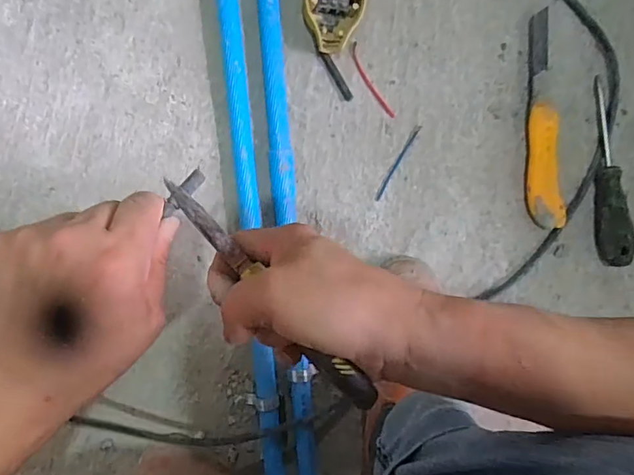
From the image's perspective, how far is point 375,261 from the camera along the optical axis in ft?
1.759

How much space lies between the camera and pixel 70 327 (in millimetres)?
216

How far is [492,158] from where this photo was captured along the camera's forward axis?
0.553 meters

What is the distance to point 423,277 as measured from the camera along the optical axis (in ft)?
1.660

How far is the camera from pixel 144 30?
0.468 m

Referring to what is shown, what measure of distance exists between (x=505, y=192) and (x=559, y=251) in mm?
92

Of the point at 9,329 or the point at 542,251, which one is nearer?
the point at 9,329

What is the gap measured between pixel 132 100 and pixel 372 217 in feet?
0.873

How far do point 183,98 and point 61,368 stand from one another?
32.8 centimetres

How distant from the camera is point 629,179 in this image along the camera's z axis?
59.3 cm

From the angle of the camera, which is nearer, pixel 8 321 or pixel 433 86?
pixel 8 321

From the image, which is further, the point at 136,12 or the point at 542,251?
the point at 542,251

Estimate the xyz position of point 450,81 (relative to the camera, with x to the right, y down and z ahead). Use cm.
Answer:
(13.8, -16.2, 53.5)

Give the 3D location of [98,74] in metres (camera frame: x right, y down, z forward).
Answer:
(-0.206, -0.155, 0.462)

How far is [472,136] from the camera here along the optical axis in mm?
547

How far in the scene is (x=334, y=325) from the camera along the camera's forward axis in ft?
0.757

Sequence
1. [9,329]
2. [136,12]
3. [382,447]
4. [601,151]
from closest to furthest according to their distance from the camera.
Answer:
[9,329] < [382,447] < [136,12] < [601,151]

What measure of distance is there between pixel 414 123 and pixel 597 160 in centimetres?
21.1

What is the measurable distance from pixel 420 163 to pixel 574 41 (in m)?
0.209

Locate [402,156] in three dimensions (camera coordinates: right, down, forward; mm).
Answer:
(89, -85, 535)

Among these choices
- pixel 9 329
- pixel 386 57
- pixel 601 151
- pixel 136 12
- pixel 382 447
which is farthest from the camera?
pixel 601 151

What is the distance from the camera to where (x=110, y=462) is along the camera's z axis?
19.44 inches

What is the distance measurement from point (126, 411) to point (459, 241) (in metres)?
0.391
